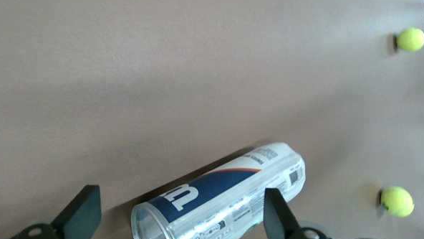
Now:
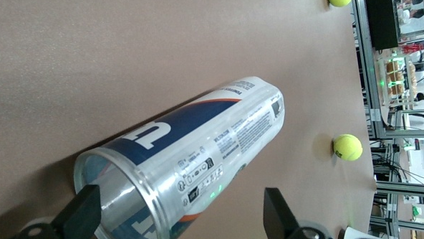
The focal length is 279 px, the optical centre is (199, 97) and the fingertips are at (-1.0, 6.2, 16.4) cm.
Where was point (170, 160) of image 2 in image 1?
[192, 221]
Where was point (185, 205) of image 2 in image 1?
out of view
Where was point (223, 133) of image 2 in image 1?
[238, 201]
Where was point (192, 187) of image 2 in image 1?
out of view
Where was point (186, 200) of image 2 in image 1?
out of view
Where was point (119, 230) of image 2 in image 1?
out of view
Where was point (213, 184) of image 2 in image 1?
out of view
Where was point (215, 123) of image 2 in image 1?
[233, 192]
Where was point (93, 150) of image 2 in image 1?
[142, 204]
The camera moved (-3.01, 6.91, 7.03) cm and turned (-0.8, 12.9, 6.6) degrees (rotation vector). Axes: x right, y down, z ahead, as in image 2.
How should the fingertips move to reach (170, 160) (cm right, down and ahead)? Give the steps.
In image 1: (192, 221)
Lens distortion: small
Corrected for the turn = (192, 221) rotated by (0.8, -12.9, -6.6) degrees = (143, 223)
Parallax in y = 223 - 160 = 63 px
Pixels from centre = 223 - 97 = 126 px
Depth = (focal length * move down - pixels from centre * move ahead) / parallax = (279 * 6.91 - 126 * 7.03) / 63 = (1927.89 - 885.78) / 63 = 1042.11 / 63 = 16.5 cm
Right of the camera = (x - centre x) * depth / focal length = (170 - 199) * 16.5 / 279 = -1.7 cm
Down from the camera = (y - centre y) * depth / focal length = (160 - 97) * 16.5 / 279 = 3.7 cm
Offset = (right, down, depth) - fingertips = (-1.7, 3.7, 16.5) - (-1.0, 6.2, 16.4) = (-0.7, -2.5, 0.1) cm
Would closing now pinch that exact spot? no
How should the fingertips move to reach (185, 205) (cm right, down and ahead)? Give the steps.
In image 1: out of view, so can't triangulate
Estimated depth: about 16.2 cm
Right of the camera = (x - centre x) * depth / focal length = (185 - 199) * 16.2 / 279 = -0.8 cm
Down from the camera = (y - centre y) * depth / focal length = (205 - 97) * 16.2 / 279 = 6.3 cm
Offset = (right, down, depth) - fingertips = (-0.8, 6.3, 16.2) - (-1.0, 6.2, 16.4) = (0.2, 0.1, -0.2) cm
Would closing now pinch that exact spot? yes
